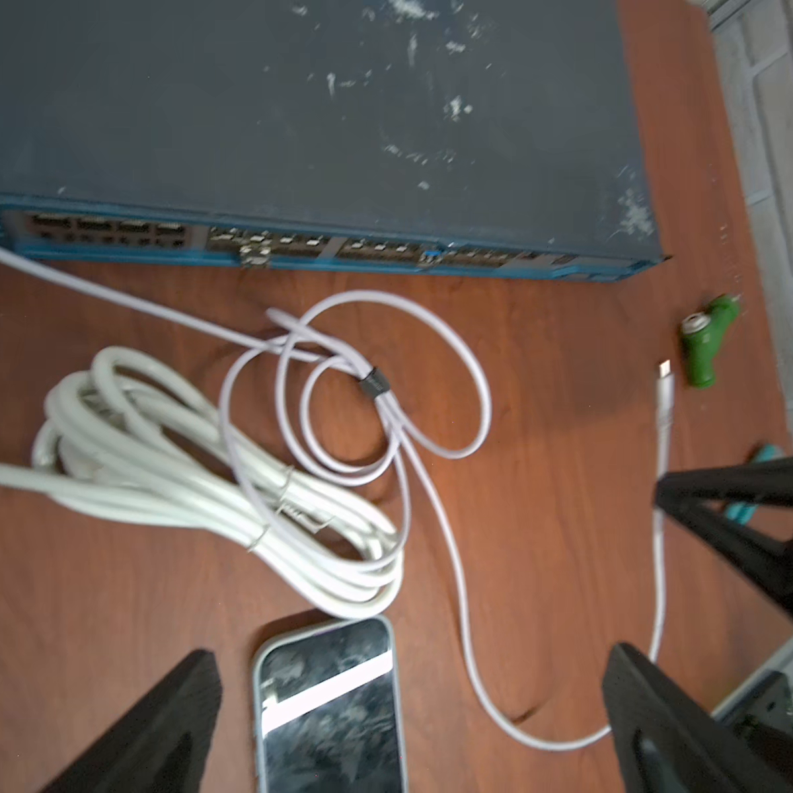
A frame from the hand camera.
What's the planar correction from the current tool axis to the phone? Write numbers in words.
five centimetres to the left, fourteen centimetres down

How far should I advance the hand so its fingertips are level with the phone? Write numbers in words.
eight centimetres

